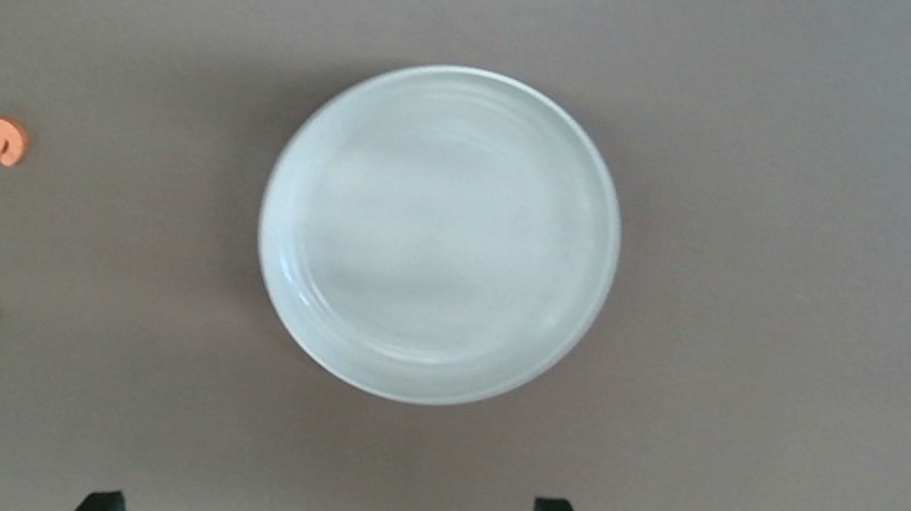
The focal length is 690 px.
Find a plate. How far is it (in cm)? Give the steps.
Position in the image: (438, 229)
Opposite edges: (259, 234), (618, 234)
Apparent size = 618 − 259 = 359 px
Physical size ≈ 19.7 cm
Depth = focal length × physical size ÷ apparent size = 690 × 19.7 ÷ 359 = 37.9 cm
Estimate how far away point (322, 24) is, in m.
0.37
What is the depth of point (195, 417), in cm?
45.6
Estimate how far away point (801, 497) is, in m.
0.47
